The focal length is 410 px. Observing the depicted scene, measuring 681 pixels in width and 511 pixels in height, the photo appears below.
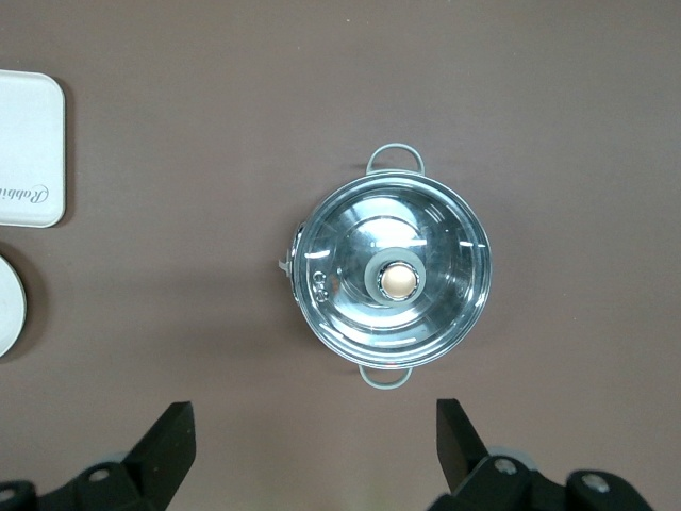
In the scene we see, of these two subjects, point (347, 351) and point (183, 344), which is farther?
point (183, 344)

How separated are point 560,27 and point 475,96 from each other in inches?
6.17

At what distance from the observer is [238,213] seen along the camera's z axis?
618mm

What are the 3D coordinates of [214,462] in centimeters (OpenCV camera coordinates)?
(-20.8, 33.2, 66.0)

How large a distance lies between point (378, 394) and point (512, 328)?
0.235m

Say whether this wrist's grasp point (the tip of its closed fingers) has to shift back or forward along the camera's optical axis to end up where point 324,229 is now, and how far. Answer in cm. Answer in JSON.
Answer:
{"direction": "forward", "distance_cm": 36.5}

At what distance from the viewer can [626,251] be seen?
632mm

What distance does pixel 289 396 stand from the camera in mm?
650

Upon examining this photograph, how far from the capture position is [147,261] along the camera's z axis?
0.624 meters

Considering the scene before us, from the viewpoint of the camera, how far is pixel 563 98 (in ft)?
1.986

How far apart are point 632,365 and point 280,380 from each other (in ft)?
1.845

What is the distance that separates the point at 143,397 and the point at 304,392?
0.840 feet

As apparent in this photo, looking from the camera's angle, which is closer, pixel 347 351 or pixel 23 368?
pixel 347 351

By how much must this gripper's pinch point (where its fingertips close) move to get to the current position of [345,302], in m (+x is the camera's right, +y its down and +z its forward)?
(0.014, 0.002, 0.391)

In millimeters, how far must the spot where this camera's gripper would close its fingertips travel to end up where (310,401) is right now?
519

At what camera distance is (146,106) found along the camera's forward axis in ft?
1.964

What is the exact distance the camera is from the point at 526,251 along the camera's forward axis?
0.630 metres

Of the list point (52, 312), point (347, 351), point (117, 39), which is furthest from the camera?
point (52, 312)

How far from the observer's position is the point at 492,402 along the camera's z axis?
656 millimetres

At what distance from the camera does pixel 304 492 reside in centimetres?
66.8

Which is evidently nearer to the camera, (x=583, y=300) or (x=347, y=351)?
(x=347, y=351)

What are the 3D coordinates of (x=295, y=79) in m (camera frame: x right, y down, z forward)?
(-0.070, -0.259, 0.598)

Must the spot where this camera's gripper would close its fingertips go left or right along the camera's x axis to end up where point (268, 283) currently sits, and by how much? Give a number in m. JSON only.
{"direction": "left", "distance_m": 0.103}

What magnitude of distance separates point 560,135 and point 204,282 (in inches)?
22.83

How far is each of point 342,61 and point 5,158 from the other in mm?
513

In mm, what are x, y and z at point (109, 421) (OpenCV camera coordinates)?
(-373, 261, 650)

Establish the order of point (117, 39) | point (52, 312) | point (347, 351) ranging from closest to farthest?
point (347, 351), point (117, 39), point (52, 312)
